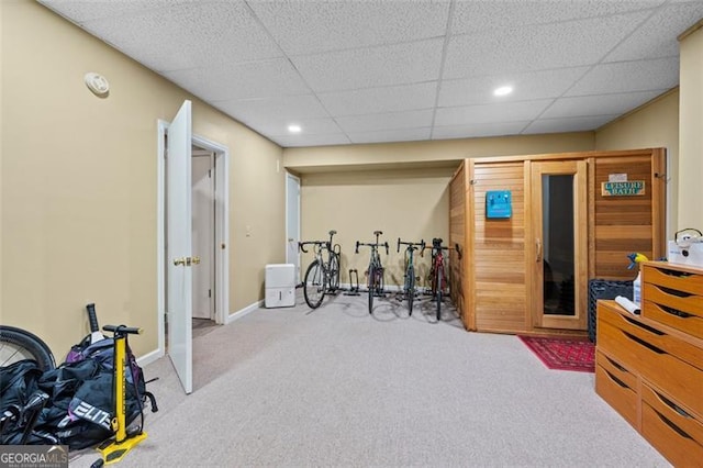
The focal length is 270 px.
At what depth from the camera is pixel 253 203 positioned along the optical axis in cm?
386

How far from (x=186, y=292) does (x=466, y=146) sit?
4.13 meters

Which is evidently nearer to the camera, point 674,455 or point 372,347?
point 674,455

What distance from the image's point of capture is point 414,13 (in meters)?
1.71

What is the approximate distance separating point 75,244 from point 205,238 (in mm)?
1671

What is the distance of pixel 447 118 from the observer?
341 centimetres

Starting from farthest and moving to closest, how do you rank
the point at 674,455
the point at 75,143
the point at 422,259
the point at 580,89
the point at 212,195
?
the point at 422,259 > the point at 212,195 > the point at 580,89 > the point at 75,143 > the point at 674,455

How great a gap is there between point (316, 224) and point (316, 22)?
149 inches

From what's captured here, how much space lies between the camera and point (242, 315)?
359 centimetres

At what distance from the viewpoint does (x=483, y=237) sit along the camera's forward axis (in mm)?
3031

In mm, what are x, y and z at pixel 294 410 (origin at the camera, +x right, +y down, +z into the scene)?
(-361, 1124, 1732)

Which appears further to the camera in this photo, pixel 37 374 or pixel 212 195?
pixel 212 195

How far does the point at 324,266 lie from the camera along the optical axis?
4.32 meters

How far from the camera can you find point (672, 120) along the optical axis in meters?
2.61

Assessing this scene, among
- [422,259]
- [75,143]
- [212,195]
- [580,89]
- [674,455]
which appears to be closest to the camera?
[674,455]

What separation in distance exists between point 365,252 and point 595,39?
3.95 metres

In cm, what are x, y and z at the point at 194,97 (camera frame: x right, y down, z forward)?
(-164, -143, 285)

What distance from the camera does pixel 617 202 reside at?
108 inches

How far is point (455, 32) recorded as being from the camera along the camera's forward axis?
1.88 metres

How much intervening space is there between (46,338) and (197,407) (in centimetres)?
103

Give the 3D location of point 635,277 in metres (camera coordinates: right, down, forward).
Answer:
(2.86, 0.44, 2.74)

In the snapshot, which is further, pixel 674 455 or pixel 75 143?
pixel 75 143

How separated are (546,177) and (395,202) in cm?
247
